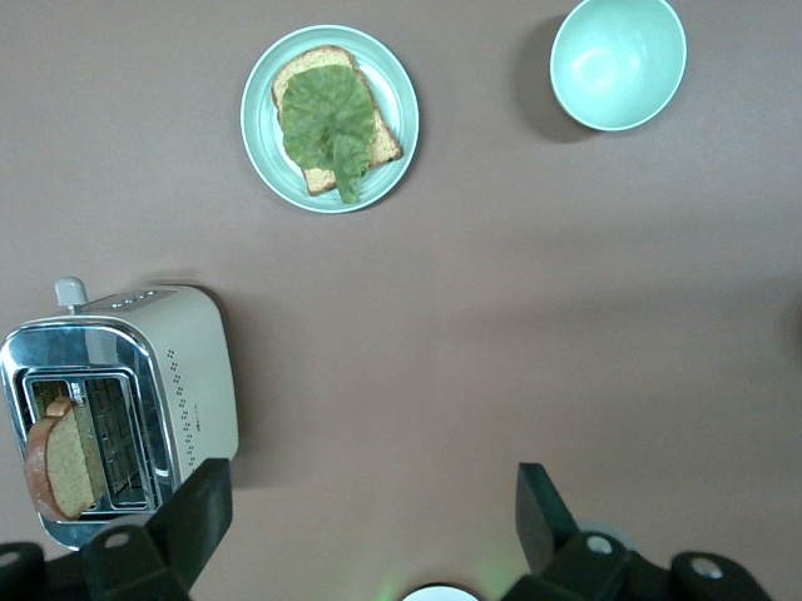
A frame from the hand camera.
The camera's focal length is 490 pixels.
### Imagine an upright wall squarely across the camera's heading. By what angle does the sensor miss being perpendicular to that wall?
13°.

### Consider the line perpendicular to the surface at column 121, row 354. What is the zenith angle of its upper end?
4°.

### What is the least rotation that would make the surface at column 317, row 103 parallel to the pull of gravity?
87°.

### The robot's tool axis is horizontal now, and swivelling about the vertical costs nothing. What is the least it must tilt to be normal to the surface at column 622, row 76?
77°.

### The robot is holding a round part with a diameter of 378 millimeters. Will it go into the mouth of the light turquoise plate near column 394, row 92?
No.

